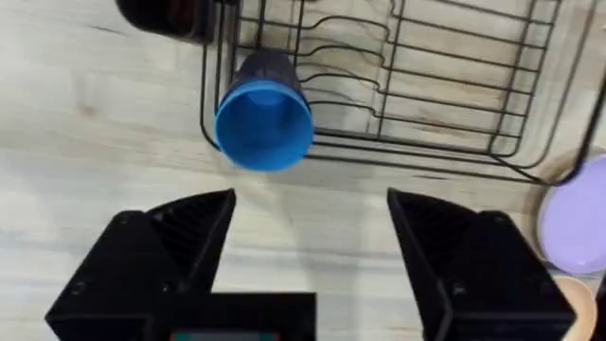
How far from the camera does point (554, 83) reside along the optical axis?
446 mm

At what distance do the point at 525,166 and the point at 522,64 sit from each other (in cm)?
13.2

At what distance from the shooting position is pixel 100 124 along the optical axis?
369 millimetres

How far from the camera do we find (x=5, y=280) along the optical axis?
39.3 centimetres

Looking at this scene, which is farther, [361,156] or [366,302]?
[366,302]

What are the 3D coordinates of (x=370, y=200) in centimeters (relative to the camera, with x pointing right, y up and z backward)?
(8.1, -4.5, -44.4)

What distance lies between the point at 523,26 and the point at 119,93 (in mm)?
472

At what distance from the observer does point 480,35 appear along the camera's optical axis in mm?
411

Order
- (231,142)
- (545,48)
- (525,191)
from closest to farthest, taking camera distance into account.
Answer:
(231,142), (545,48), (525,191)

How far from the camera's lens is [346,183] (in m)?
0.433

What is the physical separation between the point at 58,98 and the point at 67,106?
0.036 feet

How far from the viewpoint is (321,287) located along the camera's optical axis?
0.464m

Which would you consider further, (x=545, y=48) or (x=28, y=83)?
(x=545, y=48)

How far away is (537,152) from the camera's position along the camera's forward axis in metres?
0.467

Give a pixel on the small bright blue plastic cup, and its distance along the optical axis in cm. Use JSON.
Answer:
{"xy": [264, 125], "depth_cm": 33.2}

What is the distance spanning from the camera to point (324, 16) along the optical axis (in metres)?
0.378

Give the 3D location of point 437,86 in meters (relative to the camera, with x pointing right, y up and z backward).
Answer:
(0.159, 0.096, -0.420)

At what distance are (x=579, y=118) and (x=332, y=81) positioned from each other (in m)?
0.346
